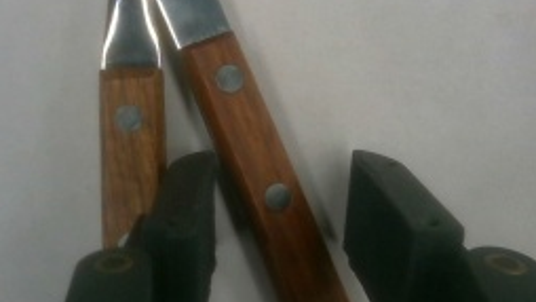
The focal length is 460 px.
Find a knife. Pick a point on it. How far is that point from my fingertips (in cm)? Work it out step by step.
Where the fingertips would meet: pixel (276, 183), depth ≈ 11.2 cm
Knife: pixel (247, 144), depth ≈ 9.6 cm
Forward = object depth - fingertip depth = 9.6 - 11.2 = -1.6 cm
Right of the fingertips ≈ -0.7 cm
Down from the fingertips ≈ -0.9 cm
Straight-line distance = √(forward² + right² + down²) = √((-1.6)² + (-0.7)² + (-0.9)²) = 2.0 cm
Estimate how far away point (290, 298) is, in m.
0.099
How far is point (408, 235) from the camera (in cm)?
6.9
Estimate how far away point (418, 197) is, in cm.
7.6
